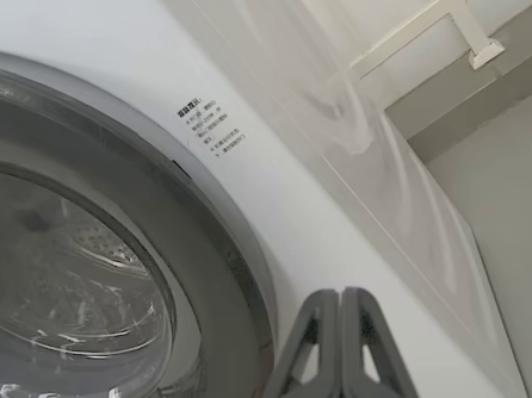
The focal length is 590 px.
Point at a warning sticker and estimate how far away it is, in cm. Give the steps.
Position in the image: (203, 112)
Endpoints: (190, 100), (232, 149)
Apparent span = √((232 − 190)² + (149 − 100)²) = 65 px
Actual span ≈ 4.5 cm
Depth = focal length × actual span ÷ apparent span = 590 × 4.5 ÷ 65 = 40.8 cm
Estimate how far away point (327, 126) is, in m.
0.558
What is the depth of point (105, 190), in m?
0.428
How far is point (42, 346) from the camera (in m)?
0.625
